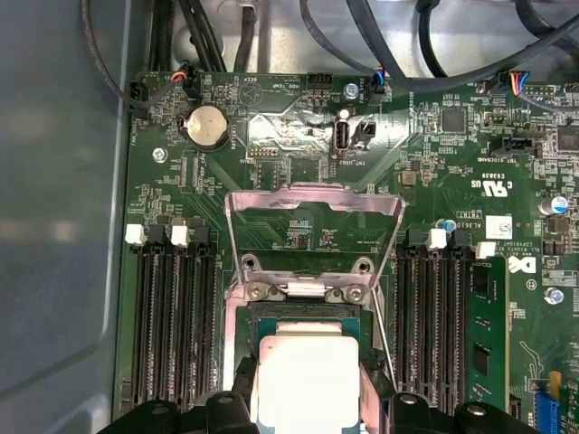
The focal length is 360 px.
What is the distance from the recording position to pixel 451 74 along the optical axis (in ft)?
0.64

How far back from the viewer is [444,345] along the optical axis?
0.17 m

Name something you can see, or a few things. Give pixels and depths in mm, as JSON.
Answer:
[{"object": "load plate", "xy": [312, 227], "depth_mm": 177}, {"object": "socket", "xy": [298, 310], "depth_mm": 161}, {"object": "cpu", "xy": [303, 371], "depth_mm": 150}]

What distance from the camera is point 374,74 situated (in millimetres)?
163

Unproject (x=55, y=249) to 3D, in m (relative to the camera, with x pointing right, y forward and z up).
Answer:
(-0.086, 0.131, -0.010)

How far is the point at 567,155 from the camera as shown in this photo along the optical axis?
178mm

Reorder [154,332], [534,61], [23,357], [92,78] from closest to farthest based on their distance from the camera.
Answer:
[23,357], [92,78], [154,332], [534,61]

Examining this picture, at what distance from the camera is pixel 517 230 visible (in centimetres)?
17.6

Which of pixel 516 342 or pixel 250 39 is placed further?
pixel 250 39

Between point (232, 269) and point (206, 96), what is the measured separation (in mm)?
89

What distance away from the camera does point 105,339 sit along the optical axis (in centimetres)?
16.6

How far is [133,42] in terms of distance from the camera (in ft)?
0.60

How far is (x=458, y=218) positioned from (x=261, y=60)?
134 mm

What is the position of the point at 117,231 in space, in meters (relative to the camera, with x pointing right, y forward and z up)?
(-0.083, 0.173, -0.005)

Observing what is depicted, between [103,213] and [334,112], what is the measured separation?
0.396ft

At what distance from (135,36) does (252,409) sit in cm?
18.5

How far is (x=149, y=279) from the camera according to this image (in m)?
0.17

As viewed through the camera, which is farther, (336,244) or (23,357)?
(336,244)
